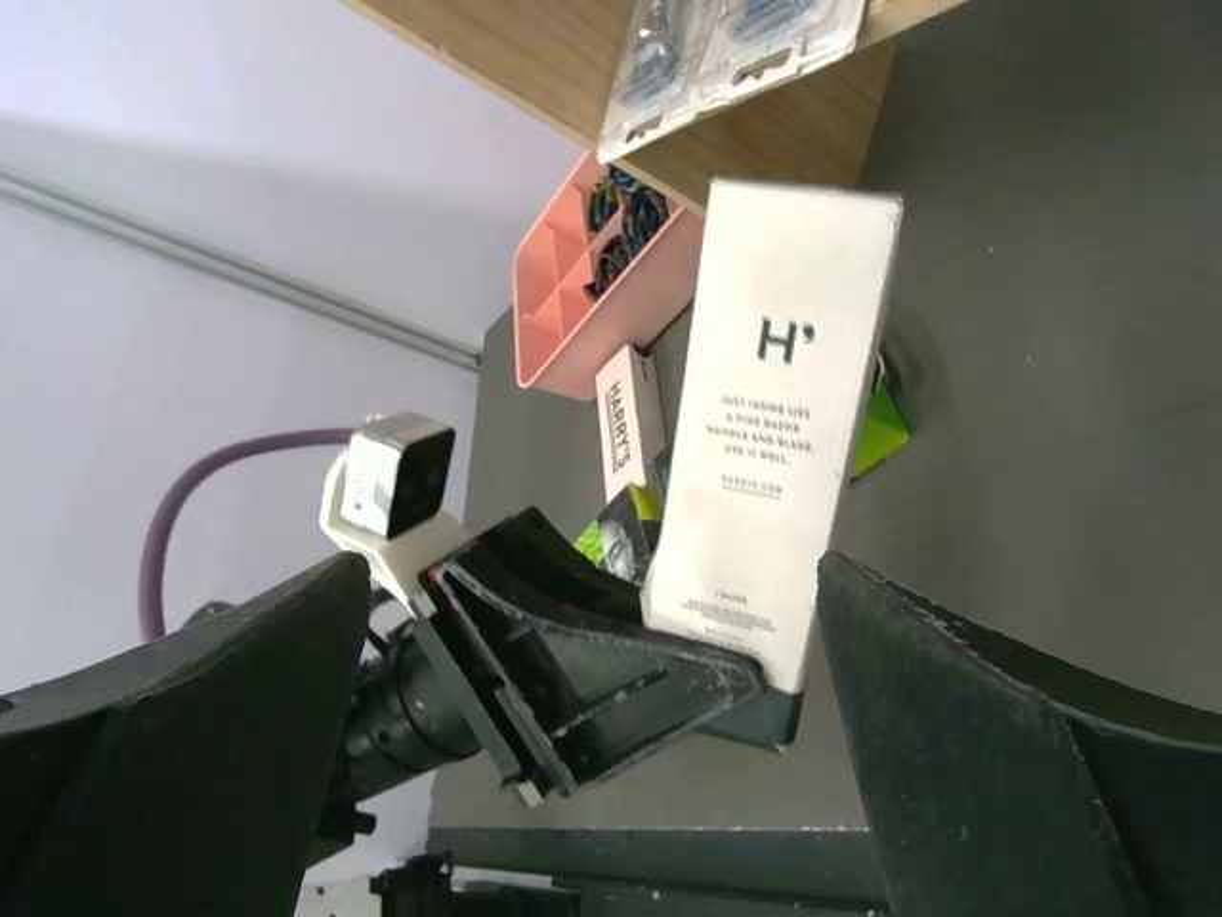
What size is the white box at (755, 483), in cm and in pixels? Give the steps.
Real span ~ 15.4 cm
Edges: (726, 646), (809, 188)
Span in pixels = sqrt((809 - 726)**2 + (646 - 188)**2) = 465 px
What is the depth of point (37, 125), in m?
0.854
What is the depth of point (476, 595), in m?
0.278
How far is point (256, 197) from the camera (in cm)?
94.3
